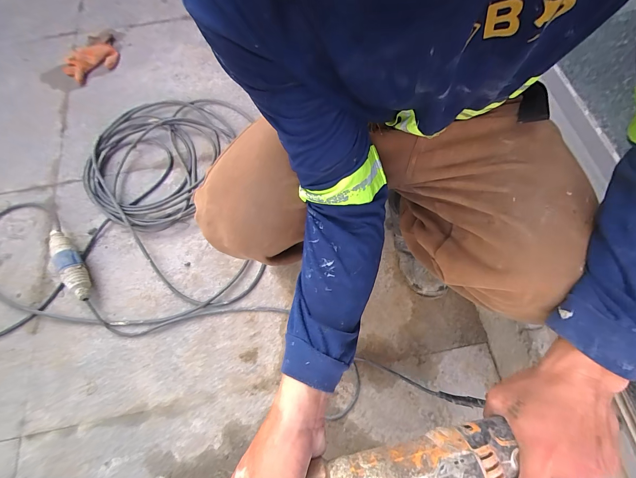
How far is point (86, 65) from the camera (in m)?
0.887
